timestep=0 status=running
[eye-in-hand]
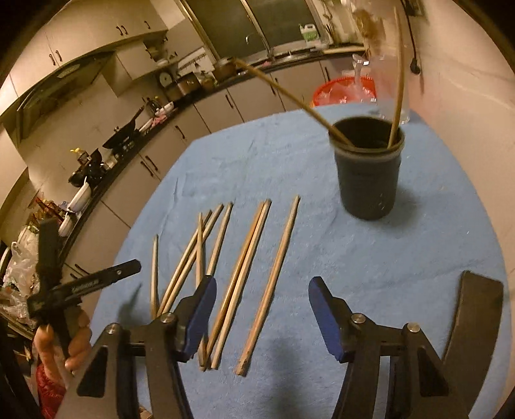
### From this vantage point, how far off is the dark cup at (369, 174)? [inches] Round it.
6 inches

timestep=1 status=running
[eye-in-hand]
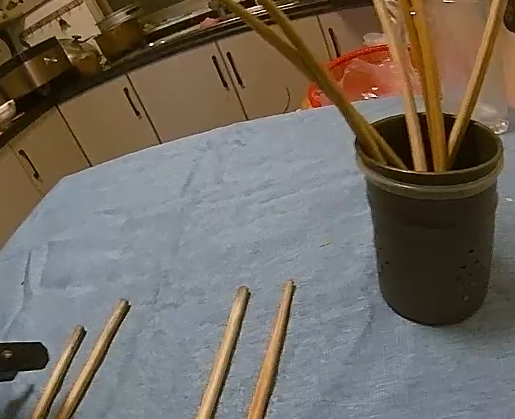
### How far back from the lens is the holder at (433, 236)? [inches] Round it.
8 inches

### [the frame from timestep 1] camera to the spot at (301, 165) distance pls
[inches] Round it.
17 inches

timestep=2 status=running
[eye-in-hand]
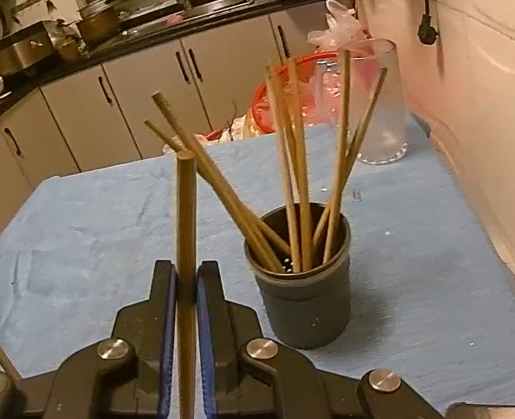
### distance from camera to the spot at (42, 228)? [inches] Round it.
22 inches

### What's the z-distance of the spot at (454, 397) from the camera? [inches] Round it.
10 inches

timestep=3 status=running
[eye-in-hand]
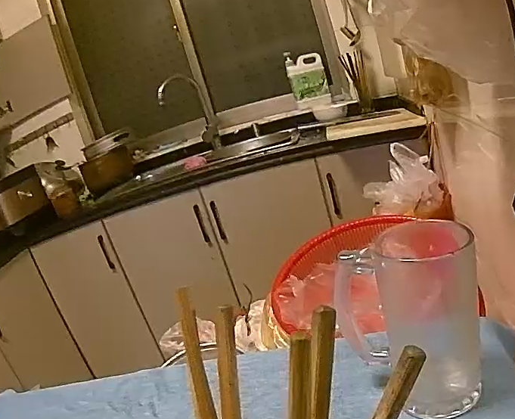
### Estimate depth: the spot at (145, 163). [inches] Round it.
78 inches

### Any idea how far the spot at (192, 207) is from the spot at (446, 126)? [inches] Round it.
32 inches

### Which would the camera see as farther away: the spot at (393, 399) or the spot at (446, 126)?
The spot at (446, 126)

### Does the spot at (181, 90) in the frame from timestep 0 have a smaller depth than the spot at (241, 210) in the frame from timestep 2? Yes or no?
No

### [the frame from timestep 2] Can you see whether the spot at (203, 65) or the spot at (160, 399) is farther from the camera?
The spot at (203, 65)

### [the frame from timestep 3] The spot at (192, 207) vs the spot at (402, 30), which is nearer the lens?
The spot at (402, 30)

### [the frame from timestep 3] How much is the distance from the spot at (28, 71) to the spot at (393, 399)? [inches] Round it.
89 inches

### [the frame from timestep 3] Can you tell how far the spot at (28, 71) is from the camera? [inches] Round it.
76 inches

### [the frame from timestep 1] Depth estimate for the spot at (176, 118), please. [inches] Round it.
63 inches

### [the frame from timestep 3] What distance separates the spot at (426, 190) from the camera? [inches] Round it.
44 inches

